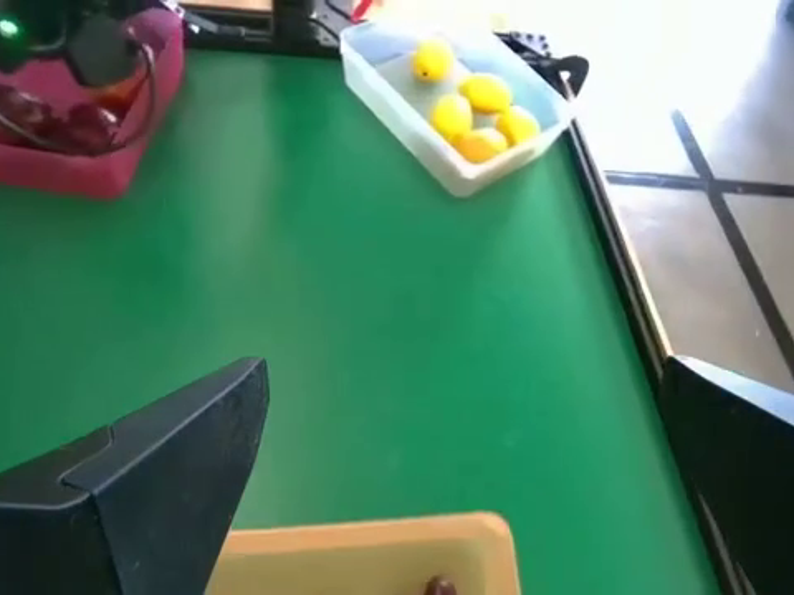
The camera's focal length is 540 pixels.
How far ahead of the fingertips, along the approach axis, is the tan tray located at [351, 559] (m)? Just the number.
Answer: 0.222
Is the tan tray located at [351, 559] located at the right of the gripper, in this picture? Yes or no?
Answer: no
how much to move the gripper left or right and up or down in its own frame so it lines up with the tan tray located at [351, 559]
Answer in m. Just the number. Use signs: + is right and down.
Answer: [-0.073, 0.280]
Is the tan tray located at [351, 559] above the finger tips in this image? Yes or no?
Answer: no
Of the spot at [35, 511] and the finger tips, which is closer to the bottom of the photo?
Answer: the spot at [35, 511]
